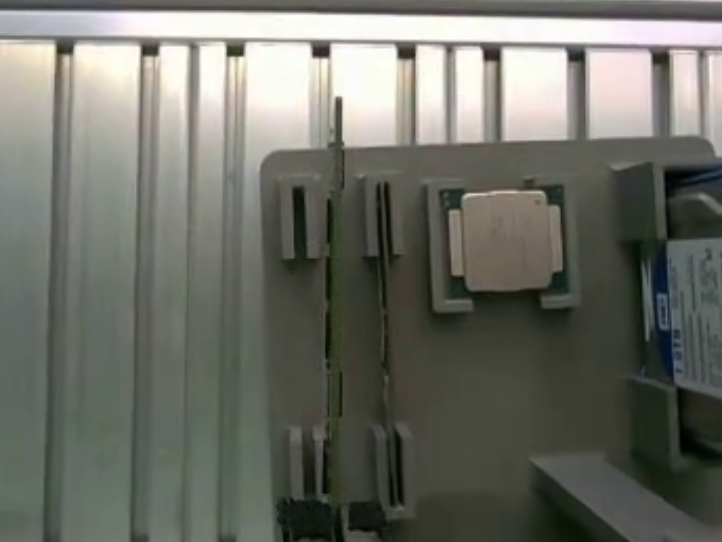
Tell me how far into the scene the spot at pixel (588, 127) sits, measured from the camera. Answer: 0.390 m.
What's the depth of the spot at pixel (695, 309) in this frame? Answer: 0.333 m.
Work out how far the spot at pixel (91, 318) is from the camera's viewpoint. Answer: 0.370 m.
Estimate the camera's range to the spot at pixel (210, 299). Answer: 0.375 m.
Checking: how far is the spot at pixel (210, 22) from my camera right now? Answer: 0.375 m.
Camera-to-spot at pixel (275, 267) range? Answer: 0.372 m.
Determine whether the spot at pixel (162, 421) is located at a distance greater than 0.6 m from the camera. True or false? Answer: False.
